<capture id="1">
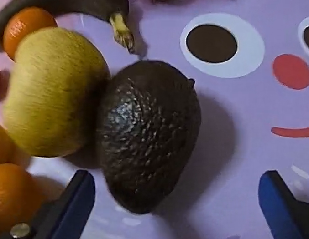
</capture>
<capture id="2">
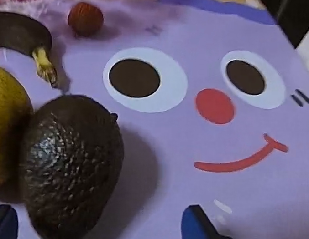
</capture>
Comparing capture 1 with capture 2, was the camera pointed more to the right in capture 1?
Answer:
No.
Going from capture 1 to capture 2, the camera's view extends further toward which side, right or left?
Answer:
Right.
